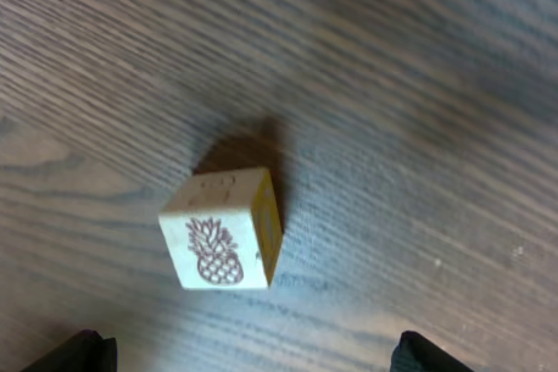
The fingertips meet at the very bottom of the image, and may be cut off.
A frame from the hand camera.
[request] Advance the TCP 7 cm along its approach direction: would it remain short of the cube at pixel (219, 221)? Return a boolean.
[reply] false
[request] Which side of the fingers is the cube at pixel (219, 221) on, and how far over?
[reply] 0.5 cm to the left
